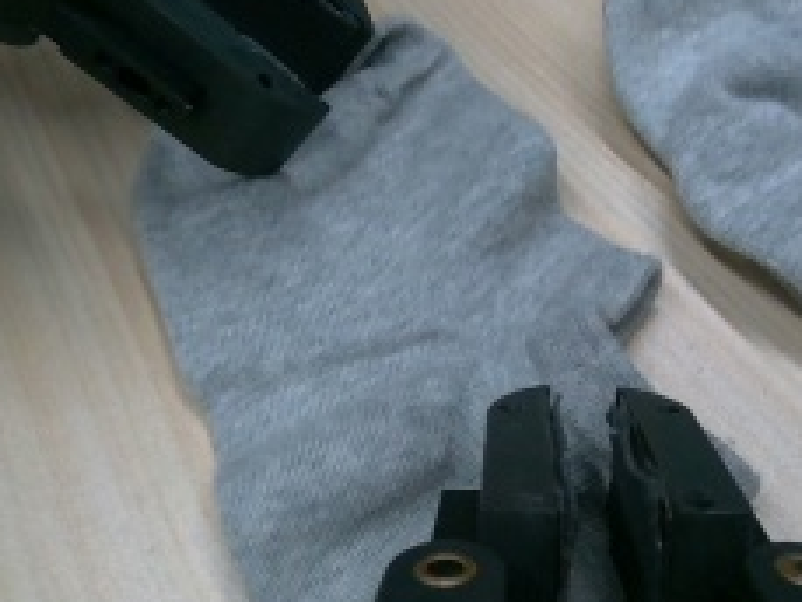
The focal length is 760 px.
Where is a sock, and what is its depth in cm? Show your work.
Location: (355, 316)
Endpoints: (214, 464), (617, 345)
Apparent size = √((617 - 214)² + (464 - 345)²) = 420 px
Actual size ≈ 6.8 cm
Distance from the camera = focal length × actual size / apparent size = 760 × 6.8 / 420 = 12.3 cm
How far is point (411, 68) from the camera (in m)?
0.16
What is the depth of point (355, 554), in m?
0.10
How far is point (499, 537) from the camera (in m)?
0.07
